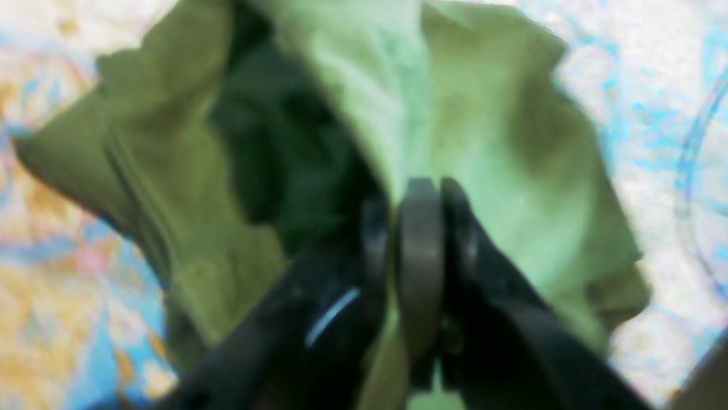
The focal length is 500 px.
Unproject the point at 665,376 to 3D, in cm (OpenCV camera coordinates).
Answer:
(19.9, 11.3, 30.3)

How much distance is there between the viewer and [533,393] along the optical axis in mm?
67

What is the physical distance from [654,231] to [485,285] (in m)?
0.310

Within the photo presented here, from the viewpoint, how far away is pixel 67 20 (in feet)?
0.707

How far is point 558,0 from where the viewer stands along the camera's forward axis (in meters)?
0.346

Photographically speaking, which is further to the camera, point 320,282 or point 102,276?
point 102,276

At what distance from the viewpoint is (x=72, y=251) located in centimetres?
19.2

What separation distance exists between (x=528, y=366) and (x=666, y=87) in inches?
15.60

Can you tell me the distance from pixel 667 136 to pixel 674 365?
0.172 meters

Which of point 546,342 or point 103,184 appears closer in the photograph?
point 546,342

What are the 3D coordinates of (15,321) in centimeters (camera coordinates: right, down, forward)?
(-11.8, 4.0, 18.0)

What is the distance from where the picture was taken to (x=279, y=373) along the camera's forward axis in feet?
0.226

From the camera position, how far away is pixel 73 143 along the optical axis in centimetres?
18.7

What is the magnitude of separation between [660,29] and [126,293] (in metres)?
0.422

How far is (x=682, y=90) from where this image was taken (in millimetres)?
388

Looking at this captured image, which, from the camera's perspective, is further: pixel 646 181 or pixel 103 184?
pixel 646 181

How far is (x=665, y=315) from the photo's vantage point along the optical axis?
0.318 m
